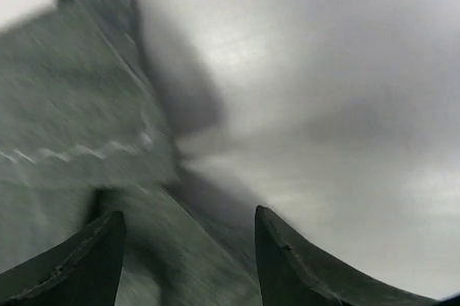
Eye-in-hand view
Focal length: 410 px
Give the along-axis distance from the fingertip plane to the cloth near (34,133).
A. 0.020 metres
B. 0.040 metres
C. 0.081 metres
C
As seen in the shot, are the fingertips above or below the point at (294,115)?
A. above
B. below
B
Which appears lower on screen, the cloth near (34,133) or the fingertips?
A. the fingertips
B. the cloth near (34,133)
A
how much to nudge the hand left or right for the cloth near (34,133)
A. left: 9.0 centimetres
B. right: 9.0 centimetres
A
